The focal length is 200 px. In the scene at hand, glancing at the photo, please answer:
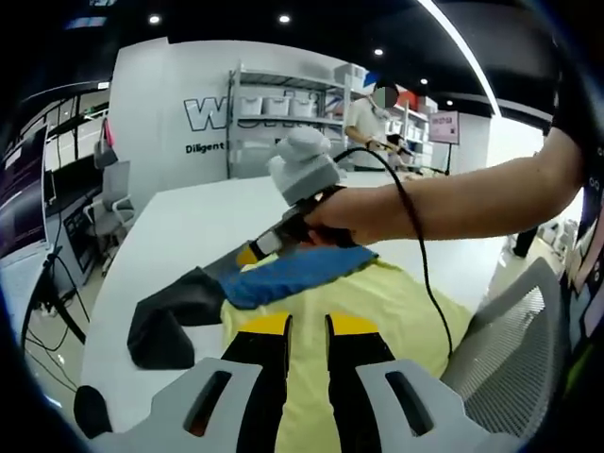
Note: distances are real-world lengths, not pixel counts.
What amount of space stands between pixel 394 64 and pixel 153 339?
467.7 cm

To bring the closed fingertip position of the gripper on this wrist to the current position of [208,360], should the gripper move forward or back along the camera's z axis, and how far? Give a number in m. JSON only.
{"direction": "back", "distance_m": 0.068}

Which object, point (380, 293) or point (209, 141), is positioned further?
point (209, 141)

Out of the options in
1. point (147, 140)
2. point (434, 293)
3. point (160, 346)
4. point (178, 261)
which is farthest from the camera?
point (147, 140)

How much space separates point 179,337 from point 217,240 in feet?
0.97

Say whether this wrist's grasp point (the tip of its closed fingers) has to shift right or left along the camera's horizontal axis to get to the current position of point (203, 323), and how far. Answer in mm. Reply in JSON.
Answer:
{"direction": "left", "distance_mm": 148}

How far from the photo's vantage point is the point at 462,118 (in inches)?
140.56

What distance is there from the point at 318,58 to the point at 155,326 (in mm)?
3800

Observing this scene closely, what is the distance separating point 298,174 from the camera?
20.2 centimetres

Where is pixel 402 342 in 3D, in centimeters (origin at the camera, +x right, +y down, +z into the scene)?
(13.5, 16.4, 22.4)

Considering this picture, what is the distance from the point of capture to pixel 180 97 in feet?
5.94

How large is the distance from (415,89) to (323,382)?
18.289ft

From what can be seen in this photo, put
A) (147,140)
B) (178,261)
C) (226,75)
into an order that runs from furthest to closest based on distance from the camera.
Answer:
(226,75), (147,140), (178,261)

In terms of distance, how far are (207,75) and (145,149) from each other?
1.26 meters

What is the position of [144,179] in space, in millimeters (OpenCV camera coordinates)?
(-2120, -606, 1938)

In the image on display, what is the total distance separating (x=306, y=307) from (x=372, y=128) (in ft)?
5.27

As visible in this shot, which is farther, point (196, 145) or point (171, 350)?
point (196, 145)

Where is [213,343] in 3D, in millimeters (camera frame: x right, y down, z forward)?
(-125, 158, 214)

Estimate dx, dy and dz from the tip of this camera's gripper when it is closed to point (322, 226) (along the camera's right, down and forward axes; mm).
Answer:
(20, -49, 94)

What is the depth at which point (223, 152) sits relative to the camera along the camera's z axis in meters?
2.45

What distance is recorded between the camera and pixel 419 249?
0.46m

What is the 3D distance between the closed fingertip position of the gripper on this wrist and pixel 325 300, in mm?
197

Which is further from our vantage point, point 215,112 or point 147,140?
point 215,112

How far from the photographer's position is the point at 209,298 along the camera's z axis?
0.28 m

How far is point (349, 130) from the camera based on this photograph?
4.938 feet

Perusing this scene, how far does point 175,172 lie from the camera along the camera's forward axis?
85.42 inches

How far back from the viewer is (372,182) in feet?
3.88
